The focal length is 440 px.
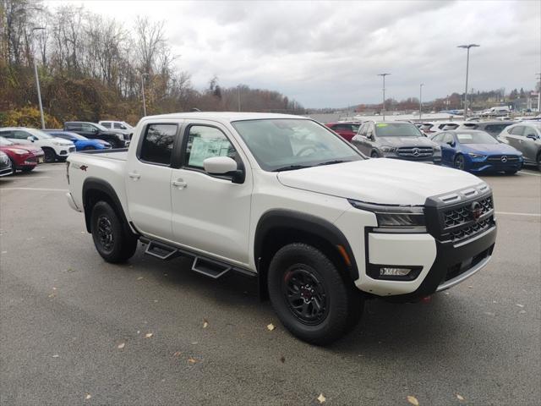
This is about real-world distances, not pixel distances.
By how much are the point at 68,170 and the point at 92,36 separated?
6132 centimetres

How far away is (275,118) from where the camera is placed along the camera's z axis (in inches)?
181

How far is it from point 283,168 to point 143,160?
193 centimetres

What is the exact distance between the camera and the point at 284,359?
11.2ft

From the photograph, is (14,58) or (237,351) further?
(14,58)

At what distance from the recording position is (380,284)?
122 inches

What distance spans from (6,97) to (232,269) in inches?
1795

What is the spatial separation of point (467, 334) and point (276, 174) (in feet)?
6.92

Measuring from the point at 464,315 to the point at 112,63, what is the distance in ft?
217

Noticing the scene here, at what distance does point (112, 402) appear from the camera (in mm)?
2932

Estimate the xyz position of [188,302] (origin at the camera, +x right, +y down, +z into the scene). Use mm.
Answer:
(-847, 1020, 4543)

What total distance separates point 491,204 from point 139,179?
355 cm

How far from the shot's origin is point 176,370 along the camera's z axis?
3297mm

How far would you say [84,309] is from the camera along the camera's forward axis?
4.40 meters

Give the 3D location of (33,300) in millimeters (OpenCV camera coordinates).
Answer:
(-2482, 1022, 4629)

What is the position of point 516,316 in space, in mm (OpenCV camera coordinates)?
(2240, 1037, 4035)

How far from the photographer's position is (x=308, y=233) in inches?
137

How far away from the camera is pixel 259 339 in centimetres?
374

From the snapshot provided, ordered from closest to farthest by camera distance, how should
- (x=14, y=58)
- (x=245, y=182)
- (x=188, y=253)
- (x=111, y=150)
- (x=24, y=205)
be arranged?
1. (x=245, y=182)
2. (x=188, y=253)
3. (x=111, y=150)
4. (x=24, y=205)
5. (x=14, y=58)

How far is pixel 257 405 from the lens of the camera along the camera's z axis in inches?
113

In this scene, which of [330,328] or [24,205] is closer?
[330,328]

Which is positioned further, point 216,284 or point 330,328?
point 216,284

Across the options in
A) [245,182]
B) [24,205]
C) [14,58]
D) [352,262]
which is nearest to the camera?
[352,262]
